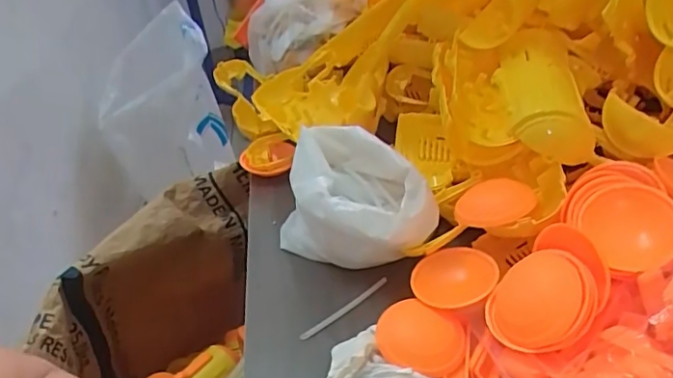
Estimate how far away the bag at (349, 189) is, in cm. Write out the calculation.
Endpoints: (281, 226), (438, 225)
True size ≈ 12.0 cm
Size in the image = √((438 - 281)² + (226 - 225)²) = 157 px
Focal length ≈ 560 px
Depth = focal length · true size / size in the image = 560 · 12.0 / 157 = 42.8 cm
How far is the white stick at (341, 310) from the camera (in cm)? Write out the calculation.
Endpoints: (301, 340), (387, 280)
True size ≈ 7.2 cm
Size in the image = √((387 - 301)² + (340 - 280)²) = 105 px
Depth = focal length · true size / size in the image = 560 · 7.2 / 105 = 38.4 cm
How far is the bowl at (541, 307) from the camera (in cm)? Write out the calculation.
Endpoints: (486, 300), (598, 300)
True size ≈ 6.3 cm
Size in the image = 598 - 486 = 112 px
Depth = focal length · true size / size in the image = 560 · 6.3 / 112 = 31.5 cm
